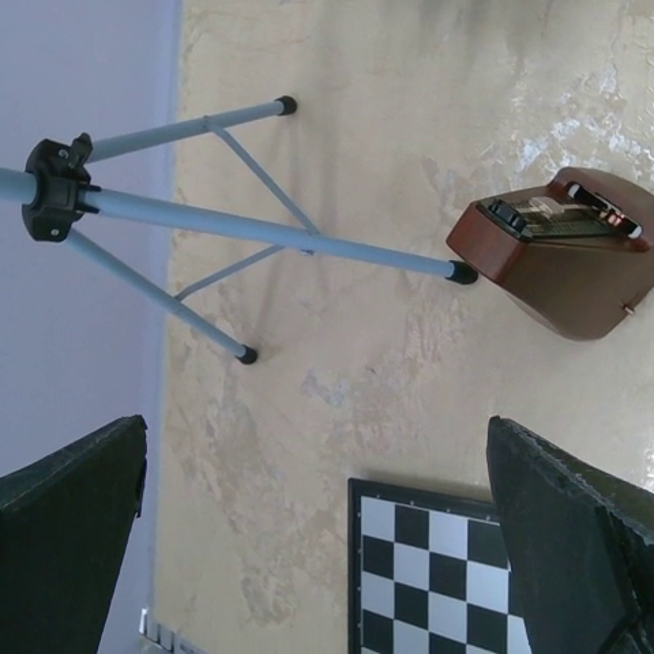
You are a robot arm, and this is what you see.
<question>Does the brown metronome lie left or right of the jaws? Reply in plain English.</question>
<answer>Hmm, right.</answer>
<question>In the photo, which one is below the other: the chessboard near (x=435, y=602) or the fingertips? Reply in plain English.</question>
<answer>In the photo, the chessboard near (x=435, y=602) is below the fingertips.</answer>
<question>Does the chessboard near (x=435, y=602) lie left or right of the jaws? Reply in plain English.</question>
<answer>Hmm, right.</answer>
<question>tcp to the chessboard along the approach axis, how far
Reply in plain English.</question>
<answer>Estimated 0.080 metres.</answer>
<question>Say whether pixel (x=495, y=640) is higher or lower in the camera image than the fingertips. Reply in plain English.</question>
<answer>In the camera image, pixel (x=495, y=640) appears lower than the fingertips.</answer>
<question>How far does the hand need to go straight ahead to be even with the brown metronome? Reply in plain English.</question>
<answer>Looks like 0.164 metres.</answer>
